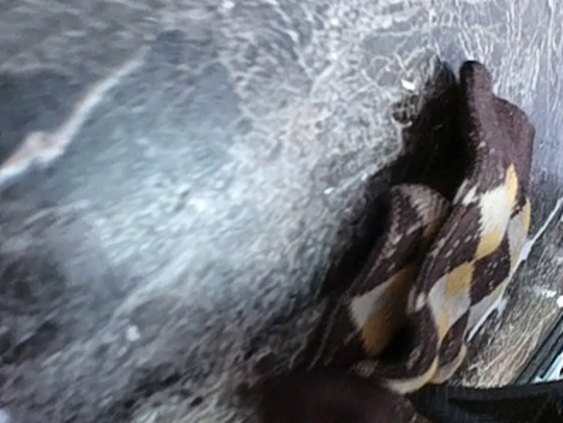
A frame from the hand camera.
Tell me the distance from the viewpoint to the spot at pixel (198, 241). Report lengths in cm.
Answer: Roughly 9 cm
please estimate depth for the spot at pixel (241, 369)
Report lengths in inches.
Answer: Roughly 4 in
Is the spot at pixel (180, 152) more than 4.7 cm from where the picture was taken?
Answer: Yes
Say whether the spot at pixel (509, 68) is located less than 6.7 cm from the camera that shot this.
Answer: No
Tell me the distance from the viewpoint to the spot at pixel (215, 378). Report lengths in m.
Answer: Roughly 0.10 m
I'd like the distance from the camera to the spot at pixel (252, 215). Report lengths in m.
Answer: Roughly 0.09 m
